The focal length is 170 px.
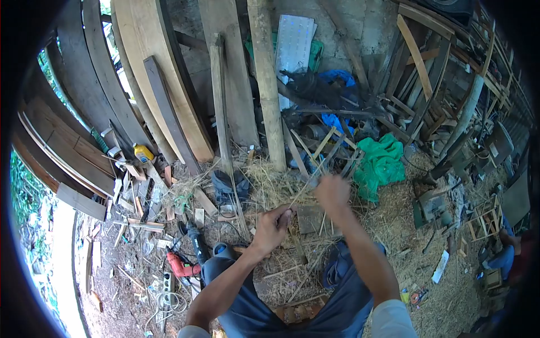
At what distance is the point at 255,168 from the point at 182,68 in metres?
0.671

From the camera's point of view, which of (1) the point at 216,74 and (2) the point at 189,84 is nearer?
(1) the point at 216,74

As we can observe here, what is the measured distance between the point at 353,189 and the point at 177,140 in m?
0.963

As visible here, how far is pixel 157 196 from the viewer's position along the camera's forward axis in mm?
960

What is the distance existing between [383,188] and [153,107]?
1.389m

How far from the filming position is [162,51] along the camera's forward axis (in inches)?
19.32

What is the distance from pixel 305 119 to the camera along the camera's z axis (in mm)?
1120

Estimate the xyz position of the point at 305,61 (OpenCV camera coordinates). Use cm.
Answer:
(17.8, -70.5, 90.9)

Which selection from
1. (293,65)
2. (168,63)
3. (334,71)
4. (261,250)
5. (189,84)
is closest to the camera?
(261,250)

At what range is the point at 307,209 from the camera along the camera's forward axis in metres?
0.664

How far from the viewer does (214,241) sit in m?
0.831

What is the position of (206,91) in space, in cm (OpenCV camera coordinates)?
(-48.4, -56.6, 103.5)

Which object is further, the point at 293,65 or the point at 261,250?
the point at 293,65

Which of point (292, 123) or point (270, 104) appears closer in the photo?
point (270, 104)

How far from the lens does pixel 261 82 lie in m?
0.646

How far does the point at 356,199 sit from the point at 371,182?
0.122 meters

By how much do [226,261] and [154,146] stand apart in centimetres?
111.6

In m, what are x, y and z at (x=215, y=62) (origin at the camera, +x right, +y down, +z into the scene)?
(-0.266, -0.486, 0.609)

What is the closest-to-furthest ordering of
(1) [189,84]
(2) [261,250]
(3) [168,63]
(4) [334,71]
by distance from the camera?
(2) [261,250]
(3) [168,63]
(1) [189,84]
(4) [334,71]

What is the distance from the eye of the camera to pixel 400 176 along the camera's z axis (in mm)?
781

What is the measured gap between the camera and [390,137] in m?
0.794

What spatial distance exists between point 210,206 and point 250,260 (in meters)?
0.655

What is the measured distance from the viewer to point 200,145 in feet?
3.233
